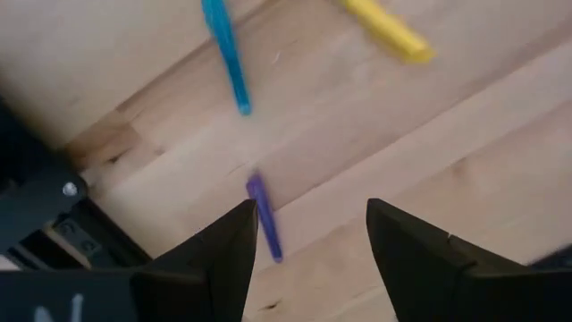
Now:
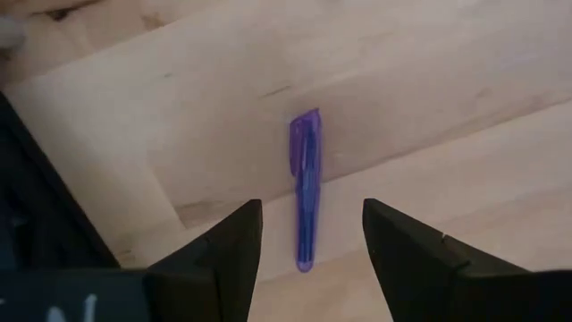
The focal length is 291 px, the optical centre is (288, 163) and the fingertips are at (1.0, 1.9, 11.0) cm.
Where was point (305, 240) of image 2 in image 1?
[273, 244]
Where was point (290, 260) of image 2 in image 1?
[269, 257]
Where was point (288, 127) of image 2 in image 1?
[246, 186]
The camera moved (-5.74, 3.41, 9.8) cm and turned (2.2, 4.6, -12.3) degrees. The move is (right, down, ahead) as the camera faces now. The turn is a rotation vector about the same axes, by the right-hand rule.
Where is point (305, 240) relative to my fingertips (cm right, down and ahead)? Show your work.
In image 1: (273, 244)
Lens distortion: small
With the camera's turn undone = (273, 244) rotated by (-2.2, -4.6, 12.3) degrees = (231, 249)
Parallax in x = 231 - 305 = -74 px
Pixels from centre = 231 - 288 = -57 px
Depth = (focal length * move right - pixels from centre * move ahead) / parallax = (291 * (-5.74) - (-57) * 9.8) / (-74) = (-1670.34 - (-558.6)) / (-74) = -1111.74 / (-74) = 15.0 cm
Right of the camera = (x - centre x) * depth / focal length = (305 - 288) * 15.0 / 291 = 0.9 cm
Down from the camera = (y - centre y) * depth / focal length = (240 - 163) * 15.0 / 291 = 4.0 cm
Offset = (right, down, depth) - fingertips = (0.9, 4.0, 15.0) - (1.0, 1.9, 11.0) = (-0.1, 2.1, 4.0) cm
Between the fingers? no
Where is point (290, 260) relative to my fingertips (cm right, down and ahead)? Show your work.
In image 1: (269, 257)
Lens distortion: small
With the camera's turn undone = (269, 257) rotated by (-2.2, -4.6, 12.3) degrees = (224, 262)
Parallax in x = 224 - 290 = -66 px
Pixels from centre = 224 - 288 = -64 px
Depth = (focal length * move right - pixels from centre * move ahead) / parallax = (291 * (-5.74) - (-64) * 9.8) / (-66) = (-1670.34 - (-627.2)) / (-66) = -1043.14 / (-66) = 15.8 cm
Right of the camera = (x - centre x) * depth / focal length = (290 - 288) * 15.8 / 291 = 0.1 cm
Down from the camera = (y - centre y) * depth / focal length = (260 - 163) * 15.8 / 291 = 5.3 cm
Offset = (right, down, depth) - fingertips = (0.1, 5.3, 15.8) - (1.0, 1.9, 11.0) = (-0.9, 3.4, 4.8) cm
Between the fingers? no
